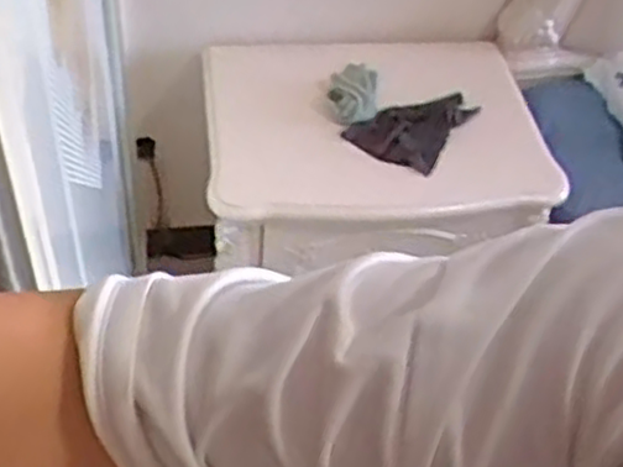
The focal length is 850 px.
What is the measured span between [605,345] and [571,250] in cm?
3.4

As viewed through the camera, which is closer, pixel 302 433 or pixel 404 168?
pixel 302 433

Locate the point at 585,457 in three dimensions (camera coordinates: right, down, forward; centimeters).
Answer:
(7.3, 6.0, 22.7)

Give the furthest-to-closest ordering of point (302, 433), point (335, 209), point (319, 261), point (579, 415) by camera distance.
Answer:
1. point (319, 261)
2. point (335, 209)
3. point (302, 433)
4. point (579, 415)

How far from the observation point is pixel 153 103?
150.5 centimetres

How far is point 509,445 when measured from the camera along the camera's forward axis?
0.235 m

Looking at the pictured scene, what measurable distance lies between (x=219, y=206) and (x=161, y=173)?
18.13 inches

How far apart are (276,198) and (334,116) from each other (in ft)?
0.645

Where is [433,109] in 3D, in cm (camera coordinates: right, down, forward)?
(19.8, -20.2, 138.6)

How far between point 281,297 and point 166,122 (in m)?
1.307

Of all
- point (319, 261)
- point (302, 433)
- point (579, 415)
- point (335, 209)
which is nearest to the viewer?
point (579, 415)

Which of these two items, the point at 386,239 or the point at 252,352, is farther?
the point at 386,239

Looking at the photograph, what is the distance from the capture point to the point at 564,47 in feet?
4.921

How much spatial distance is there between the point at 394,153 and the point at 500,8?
1.139 ft

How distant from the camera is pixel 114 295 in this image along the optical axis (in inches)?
11.62

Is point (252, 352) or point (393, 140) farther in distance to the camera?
point (393, 140)

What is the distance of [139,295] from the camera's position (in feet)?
0.973

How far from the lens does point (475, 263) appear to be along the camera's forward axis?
26.6 cm

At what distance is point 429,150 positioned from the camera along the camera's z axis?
131.6cm

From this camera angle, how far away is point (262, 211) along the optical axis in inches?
47.89

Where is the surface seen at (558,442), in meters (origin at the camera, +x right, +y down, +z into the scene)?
(0.068, 0.058, 0.233)

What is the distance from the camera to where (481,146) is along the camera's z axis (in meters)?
1.311

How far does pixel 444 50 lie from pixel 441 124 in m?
0.186
